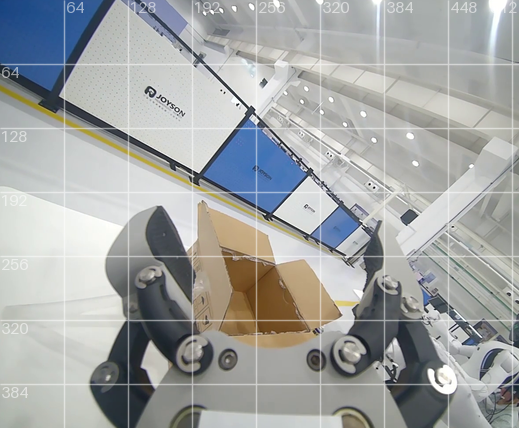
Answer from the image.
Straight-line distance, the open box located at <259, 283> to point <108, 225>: 0.48 m.
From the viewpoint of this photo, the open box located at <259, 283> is 0.72 m away.
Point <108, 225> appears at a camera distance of 0.57 m.
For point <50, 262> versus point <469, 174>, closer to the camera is point <50, 262>.
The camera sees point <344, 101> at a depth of 9.70 m.
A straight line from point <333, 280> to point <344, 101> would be 9.24 m long.
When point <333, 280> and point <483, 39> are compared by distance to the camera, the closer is point <333, 280>.
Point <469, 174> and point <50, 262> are 9.46 m apart.
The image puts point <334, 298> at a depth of 3.26 m.
